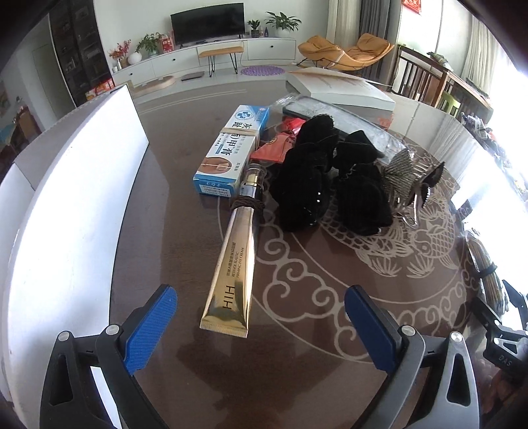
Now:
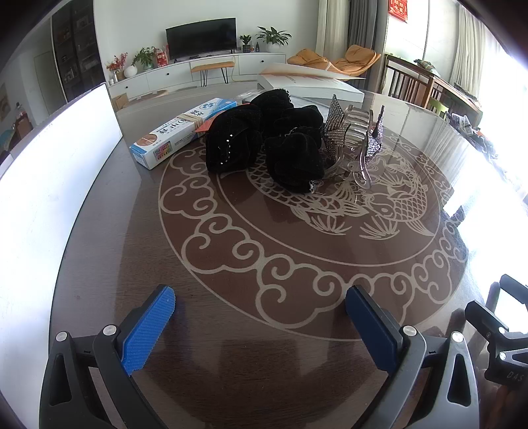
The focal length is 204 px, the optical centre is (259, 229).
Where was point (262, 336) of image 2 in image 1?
[339, 367]
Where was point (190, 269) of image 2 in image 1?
[275, 318]
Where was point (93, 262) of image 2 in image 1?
hidden
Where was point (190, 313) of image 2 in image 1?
[281, 357]
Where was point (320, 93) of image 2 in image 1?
[354, 101]
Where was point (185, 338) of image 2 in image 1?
[278, 378]
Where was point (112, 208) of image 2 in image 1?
[162, 243]
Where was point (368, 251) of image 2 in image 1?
[412, 289]
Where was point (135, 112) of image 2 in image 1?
[154, 110]
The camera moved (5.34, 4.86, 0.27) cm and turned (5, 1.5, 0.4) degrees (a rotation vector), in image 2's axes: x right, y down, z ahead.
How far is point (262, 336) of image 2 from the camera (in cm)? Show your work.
In image 1: (339, 367)
Lens distortion: too large to triangulate
Depth ≈ 10.2 cm
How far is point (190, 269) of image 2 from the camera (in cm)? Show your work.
In image 1: (275, 318)
Lens distortion: too large to triangulate
Depth ≈ 12.6 cm
